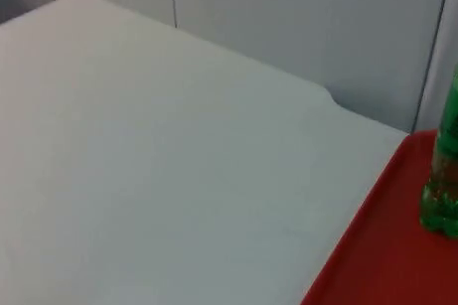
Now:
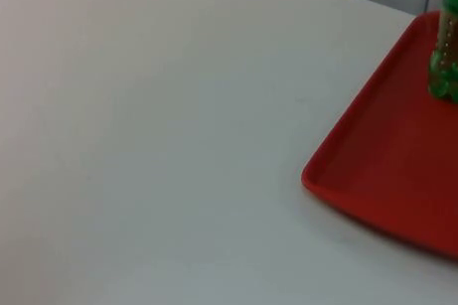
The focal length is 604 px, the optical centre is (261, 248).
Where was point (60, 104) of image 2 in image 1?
[30, 230]
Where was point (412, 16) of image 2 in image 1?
[403, 133]
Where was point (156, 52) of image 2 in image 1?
[136, 168]
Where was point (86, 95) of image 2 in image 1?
[60, 220]
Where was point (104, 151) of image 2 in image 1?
[76, 289]
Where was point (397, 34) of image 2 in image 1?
[387, 152]
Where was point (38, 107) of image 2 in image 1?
[6, 234]
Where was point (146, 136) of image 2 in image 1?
[122, 271]
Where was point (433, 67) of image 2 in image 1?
[425, 199]
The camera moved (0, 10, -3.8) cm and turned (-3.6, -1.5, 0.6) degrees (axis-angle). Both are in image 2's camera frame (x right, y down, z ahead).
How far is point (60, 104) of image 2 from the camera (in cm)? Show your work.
Match in image 1: (30, 230)
Lens distortion: small
Corrected for the turn = (30, 230) rotated by (3.6, 1.5, -0.6) degrees = (47, 195)
Parallax in y = 195 − 104 = 91 px
Pixels from centre = 195 − 248 = -53 px
Depth = (focal length × move down − pixels from centre × move ahead) ÷ parallax = (604 × 10 − (-53) × (-3.8)) ÷ 91 = (6040 − 201.4) ÷ 91 = 5838.6 ÷ 91 = 64.2 cm
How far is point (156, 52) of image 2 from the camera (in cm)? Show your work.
Match in image 1: (136, 168)
Lens distortion: small
Corrected for the turn = (136, 168) rotated by (3.6, 1.5, -0.6) degrees = (150, 131)
Parallax in y = 131 − 52 = 79 px
Pixels from centre = 131 − 248 = -117 px
Depth = (focal length × move down − pixels from centre × move ahead) ÷ parallax = (604 × 10 − (-117) × (-3.8)) ÷ 79 = (6040 − 444.6) ÷ 79 = 5595.4 ÷ 79 = 70.8 cm
